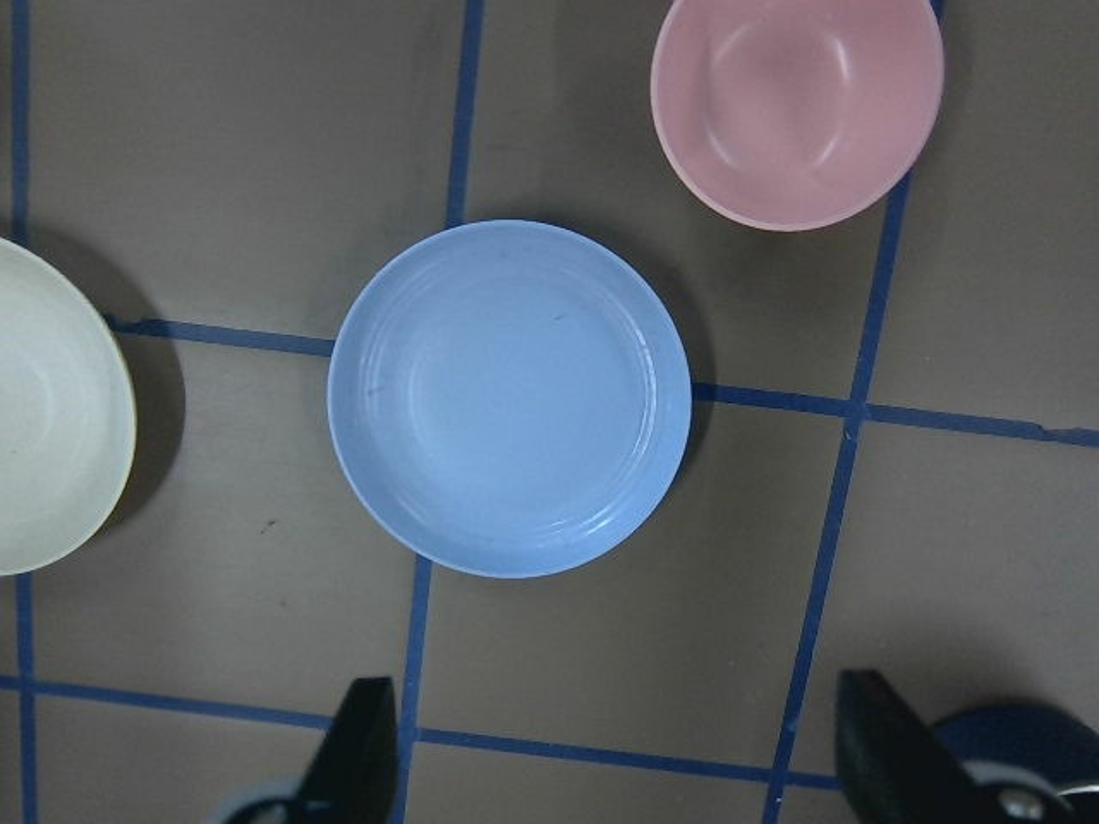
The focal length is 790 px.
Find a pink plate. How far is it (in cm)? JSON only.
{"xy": [795, 107], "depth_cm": 42.0}
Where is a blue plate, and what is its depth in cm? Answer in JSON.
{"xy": [509, 381], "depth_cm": 45.8}
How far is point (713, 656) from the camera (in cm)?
49.3
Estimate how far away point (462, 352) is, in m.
0.454
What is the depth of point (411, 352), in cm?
45.3
